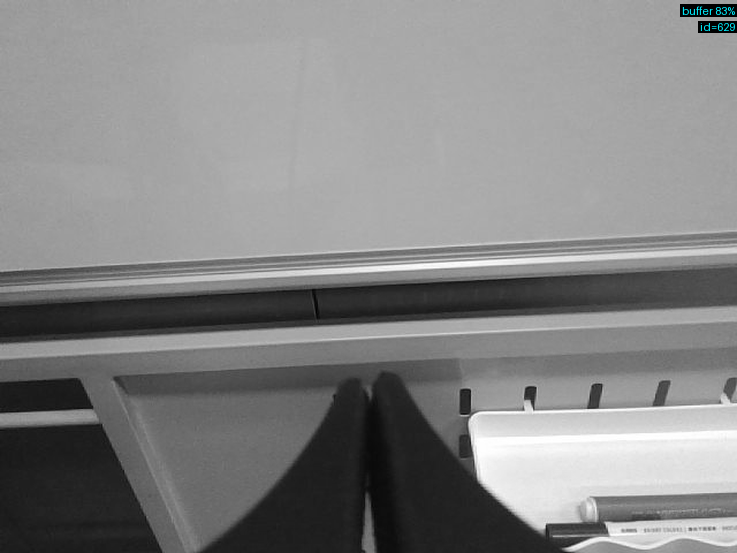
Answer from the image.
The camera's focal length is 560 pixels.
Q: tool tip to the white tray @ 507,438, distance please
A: 10.8 inches
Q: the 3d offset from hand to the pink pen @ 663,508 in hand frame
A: right 6.6 inches, then down 6.8 inches, then forward 6.1 inches
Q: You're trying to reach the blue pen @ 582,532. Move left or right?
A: right
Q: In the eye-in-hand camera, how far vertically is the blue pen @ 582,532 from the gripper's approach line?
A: down 7.0 inches
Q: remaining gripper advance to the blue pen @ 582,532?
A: 5.6 inches
